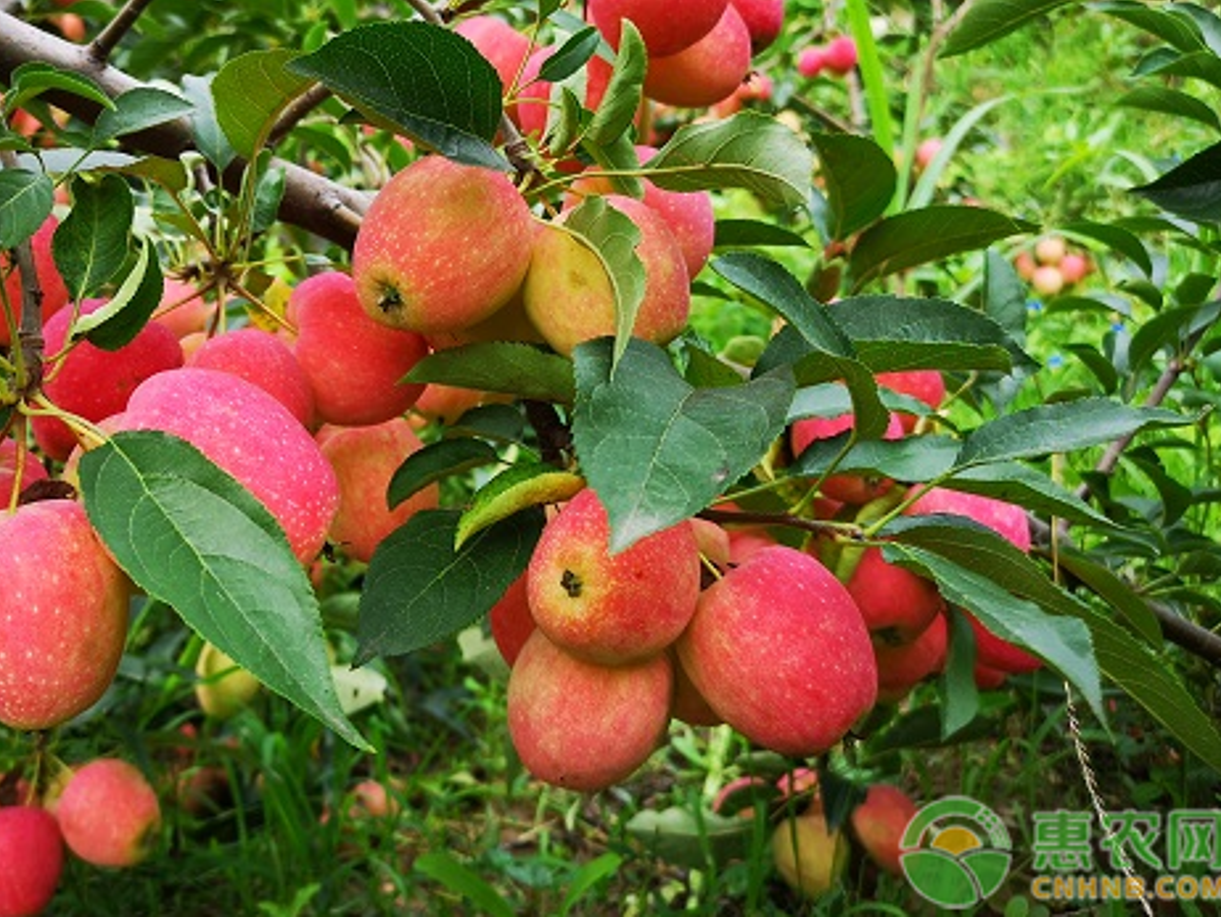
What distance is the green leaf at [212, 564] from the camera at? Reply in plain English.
0.387 m, roughly.
